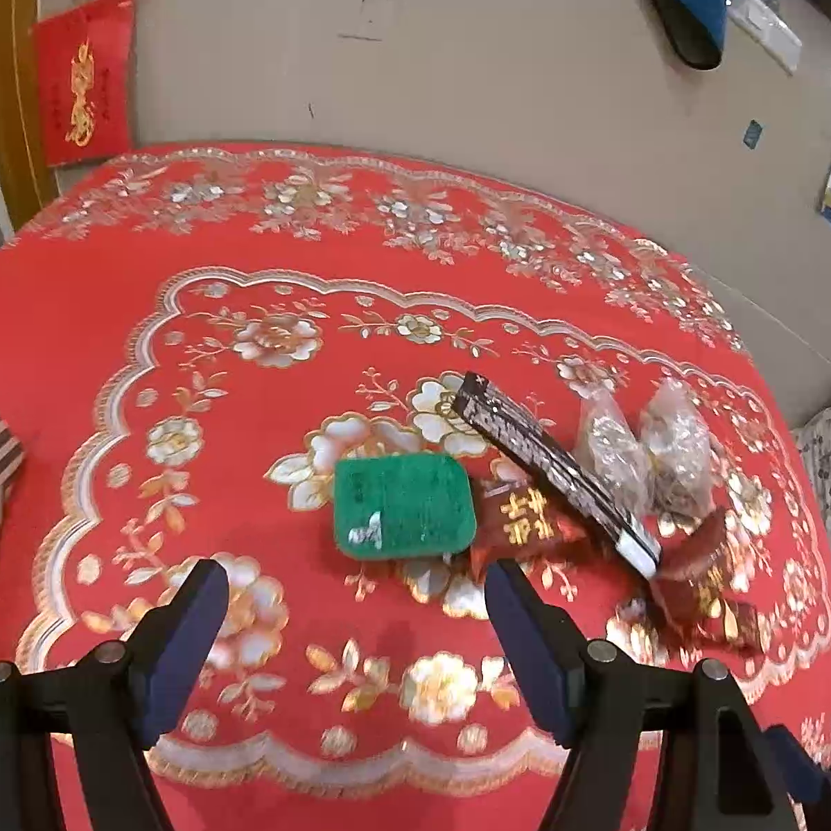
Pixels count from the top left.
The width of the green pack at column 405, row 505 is 2 in.
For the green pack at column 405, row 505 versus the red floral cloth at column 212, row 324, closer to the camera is the green pack.
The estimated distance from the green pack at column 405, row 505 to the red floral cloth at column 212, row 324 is 6 in.
